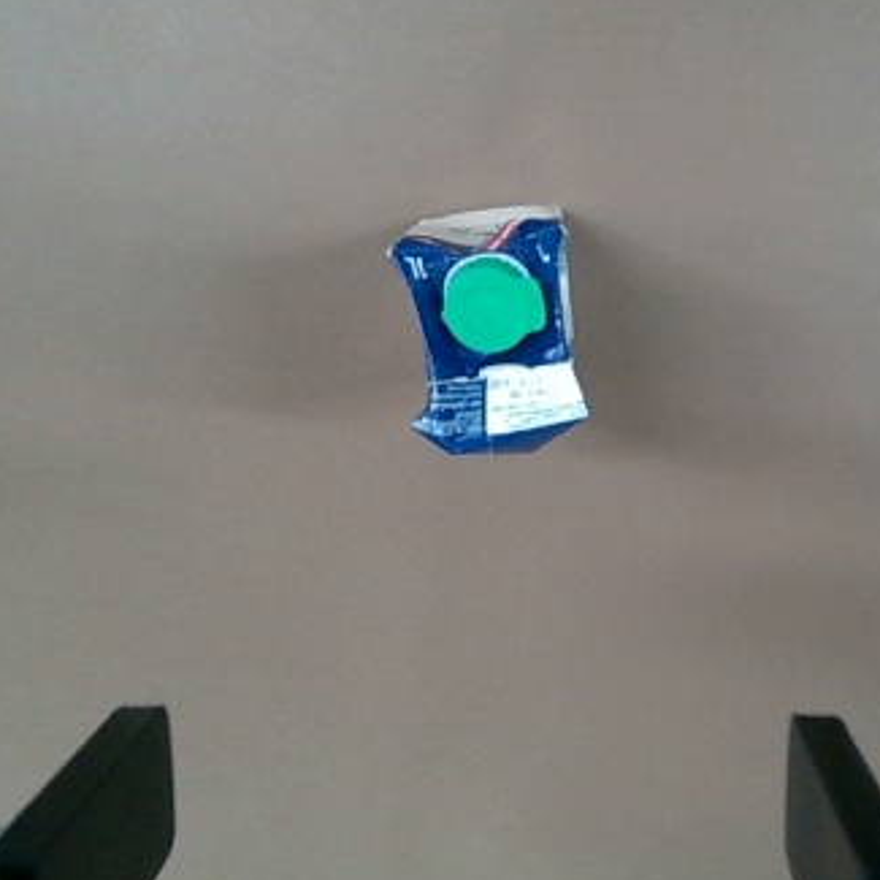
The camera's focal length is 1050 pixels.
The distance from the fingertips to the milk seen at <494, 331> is 20cm.
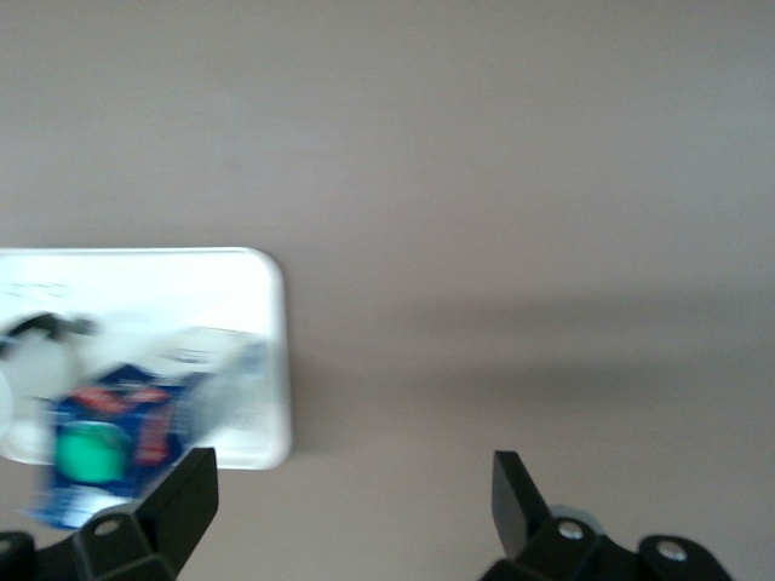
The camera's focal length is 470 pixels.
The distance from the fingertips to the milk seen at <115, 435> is 17cm.
